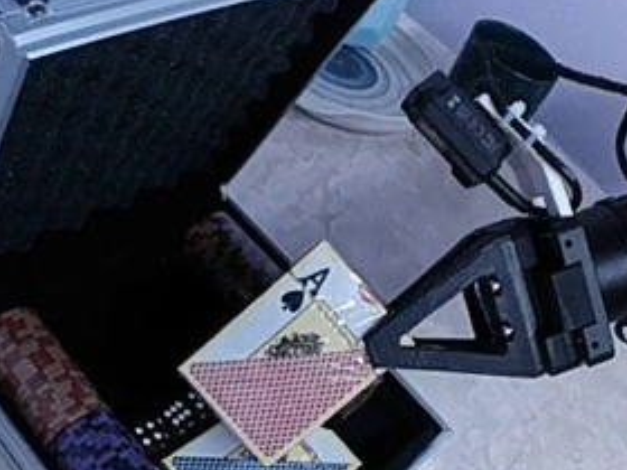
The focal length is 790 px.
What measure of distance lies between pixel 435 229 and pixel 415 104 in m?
0.255

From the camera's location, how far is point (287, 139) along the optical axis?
2.013 ft

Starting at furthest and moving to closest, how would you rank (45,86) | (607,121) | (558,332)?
(607,121) > (558,332) > (45,86)

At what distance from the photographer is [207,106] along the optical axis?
0.364 m

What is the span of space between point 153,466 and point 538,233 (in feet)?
0.678

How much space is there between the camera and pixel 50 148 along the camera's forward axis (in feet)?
0.947

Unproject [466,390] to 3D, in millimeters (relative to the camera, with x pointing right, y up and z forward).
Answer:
(103, -101, 510)

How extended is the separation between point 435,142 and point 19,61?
7.97 inches

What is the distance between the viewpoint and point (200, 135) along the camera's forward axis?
39.9 centimetres

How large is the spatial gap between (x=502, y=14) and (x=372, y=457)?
0.589m

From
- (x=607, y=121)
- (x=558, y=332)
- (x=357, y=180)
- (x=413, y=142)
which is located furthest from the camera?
(x=607, y=121)

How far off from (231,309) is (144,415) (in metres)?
0.082

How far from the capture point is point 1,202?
0.300m

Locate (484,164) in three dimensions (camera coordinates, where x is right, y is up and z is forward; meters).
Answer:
(0.079, 0.032, 0.357)

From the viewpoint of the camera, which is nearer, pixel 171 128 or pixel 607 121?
pixel 171 128

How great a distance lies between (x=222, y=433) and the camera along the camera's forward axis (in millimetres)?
393

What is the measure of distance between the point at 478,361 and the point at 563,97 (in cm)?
50.3

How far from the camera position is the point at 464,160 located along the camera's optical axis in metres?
0.358

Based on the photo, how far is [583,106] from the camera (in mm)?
774

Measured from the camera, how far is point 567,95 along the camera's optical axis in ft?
2.565

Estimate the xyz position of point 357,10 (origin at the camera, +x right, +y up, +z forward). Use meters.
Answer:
(0.022, 0.105, 0.364)

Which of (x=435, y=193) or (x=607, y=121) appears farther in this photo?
(x=607, y=121)

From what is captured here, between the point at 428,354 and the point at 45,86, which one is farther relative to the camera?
the point at 428,354
